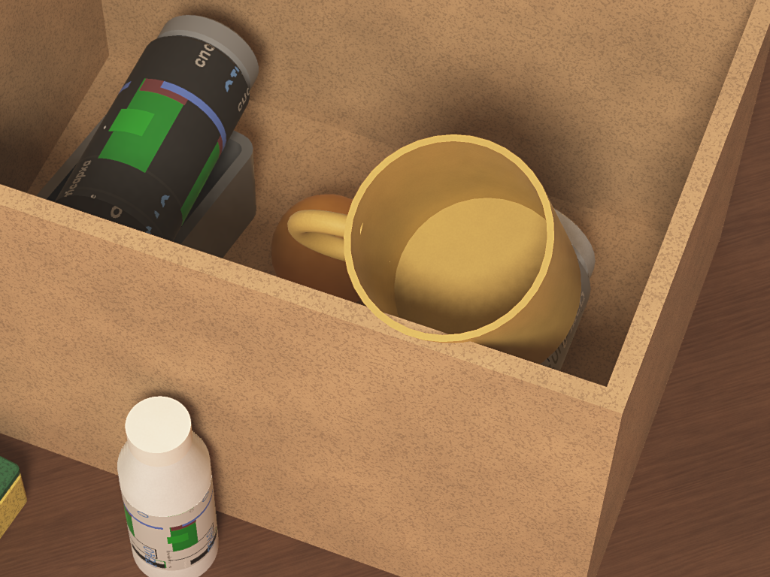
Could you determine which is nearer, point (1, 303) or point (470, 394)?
point (470, 394)

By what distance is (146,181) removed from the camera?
105.3 centimetres

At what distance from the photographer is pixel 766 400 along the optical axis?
3.694 feet

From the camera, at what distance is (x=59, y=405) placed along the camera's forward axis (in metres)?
1.054

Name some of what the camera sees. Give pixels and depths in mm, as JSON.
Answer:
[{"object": "jar", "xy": [165, 128], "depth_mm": 1070}, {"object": "mug", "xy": [456, 247], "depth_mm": 984}]

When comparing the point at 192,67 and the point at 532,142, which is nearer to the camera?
the point at 192,67

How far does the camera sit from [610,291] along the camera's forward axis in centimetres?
115.9

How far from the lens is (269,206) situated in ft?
3.894

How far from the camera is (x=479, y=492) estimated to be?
96.4 centimetres

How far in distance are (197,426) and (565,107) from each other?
270 mm

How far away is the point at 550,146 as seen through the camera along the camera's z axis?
115.8 centimetres

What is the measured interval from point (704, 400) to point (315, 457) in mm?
240

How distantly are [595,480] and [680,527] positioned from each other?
0.597 ft

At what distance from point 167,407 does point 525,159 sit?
0.296 metres

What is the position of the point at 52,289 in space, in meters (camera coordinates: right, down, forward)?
(-0.151, 0.001, 0.961)

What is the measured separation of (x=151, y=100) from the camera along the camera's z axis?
3.535 feet

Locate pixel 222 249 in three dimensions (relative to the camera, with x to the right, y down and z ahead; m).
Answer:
(-0.089, -0.021, 1.160)

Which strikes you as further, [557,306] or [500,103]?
[500,103]
